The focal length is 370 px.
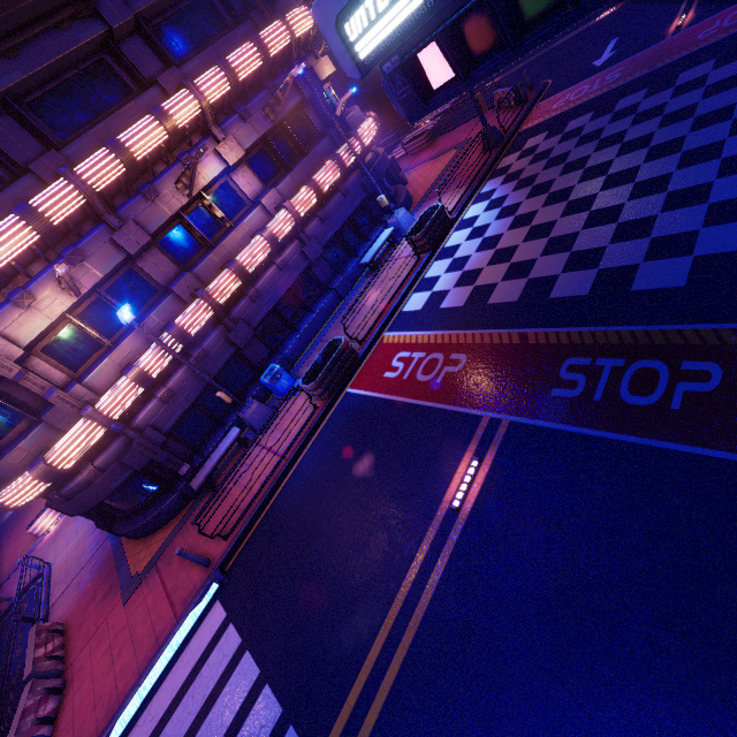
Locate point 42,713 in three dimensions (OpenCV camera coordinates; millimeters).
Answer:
(-9074, 9586, 10242)

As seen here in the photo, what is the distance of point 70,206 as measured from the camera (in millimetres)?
10562

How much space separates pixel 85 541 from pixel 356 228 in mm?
19850

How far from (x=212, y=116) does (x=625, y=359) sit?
14855 millimetres

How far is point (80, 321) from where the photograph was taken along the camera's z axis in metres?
11.8

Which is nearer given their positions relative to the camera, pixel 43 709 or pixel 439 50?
pixel 439 50

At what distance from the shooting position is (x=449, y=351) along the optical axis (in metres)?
10.7

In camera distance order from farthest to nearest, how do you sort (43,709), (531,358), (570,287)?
(43,709)
(570,287)
(531,358)

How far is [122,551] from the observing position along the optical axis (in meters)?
14.5

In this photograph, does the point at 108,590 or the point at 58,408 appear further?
the point at 108,590

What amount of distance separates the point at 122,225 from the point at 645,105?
18.2 metres

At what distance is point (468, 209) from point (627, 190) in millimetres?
6680

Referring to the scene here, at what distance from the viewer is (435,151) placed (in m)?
24.6

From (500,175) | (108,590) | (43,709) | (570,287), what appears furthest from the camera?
(500,175)

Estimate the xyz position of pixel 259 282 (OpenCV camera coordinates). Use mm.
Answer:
(-4423, -3487, 14977)

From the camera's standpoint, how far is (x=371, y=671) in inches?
252

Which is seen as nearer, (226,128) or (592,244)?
(592,244)

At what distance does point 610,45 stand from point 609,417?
876 inches

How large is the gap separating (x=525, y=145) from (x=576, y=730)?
64.8 feet

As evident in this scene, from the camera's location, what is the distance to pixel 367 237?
60.7 feet

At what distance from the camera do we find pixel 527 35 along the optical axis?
11.7 ft

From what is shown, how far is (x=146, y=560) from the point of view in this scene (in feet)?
42.5

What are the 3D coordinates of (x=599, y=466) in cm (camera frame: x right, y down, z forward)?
(396, 169, 633)
